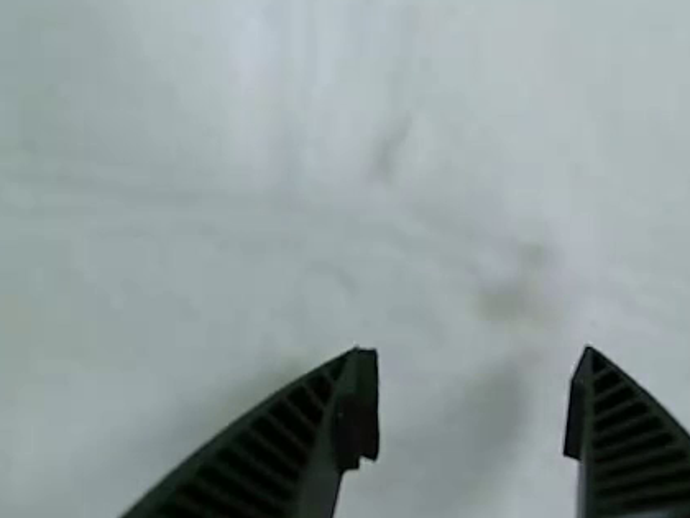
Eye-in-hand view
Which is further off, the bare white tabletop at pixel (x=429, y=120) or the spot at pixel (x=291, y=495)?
bare white tabletop at pixel (x=429, y=120)

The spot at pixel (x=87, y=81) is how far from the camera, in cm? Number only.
14.5

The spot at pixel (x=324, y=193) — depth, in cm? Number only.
13.8

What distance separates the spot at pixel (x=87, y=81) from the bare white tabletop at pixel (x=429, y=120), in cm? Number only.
6.4

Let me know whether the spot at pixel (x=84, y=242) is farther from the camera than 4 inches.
yes

